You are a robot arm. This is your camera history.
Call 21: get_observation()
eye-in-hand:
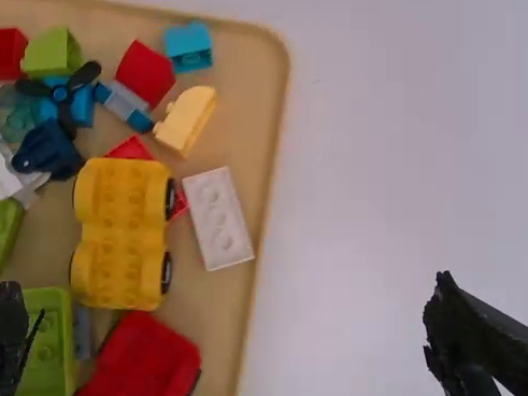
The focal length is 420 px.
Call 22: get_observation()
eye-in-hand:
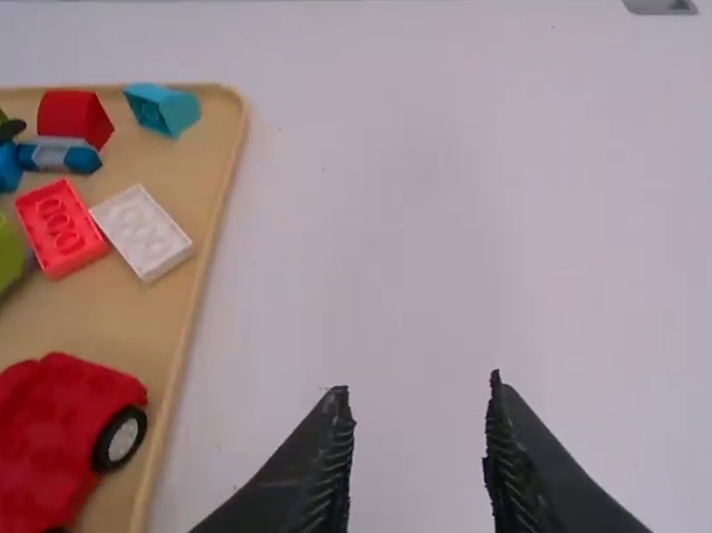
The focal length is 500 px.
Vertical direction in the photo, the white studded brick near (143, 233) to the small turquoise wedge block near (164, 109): up.
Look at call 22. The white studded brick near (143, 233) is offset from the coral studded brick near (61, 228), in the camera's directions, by 4.7 centimeters right, 0.3 centimeters down and 0.0 centimeters back.
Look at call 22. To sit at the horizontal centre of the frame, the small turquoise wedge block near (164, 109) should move right.
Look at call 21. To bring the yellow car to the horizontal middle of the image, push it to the right.
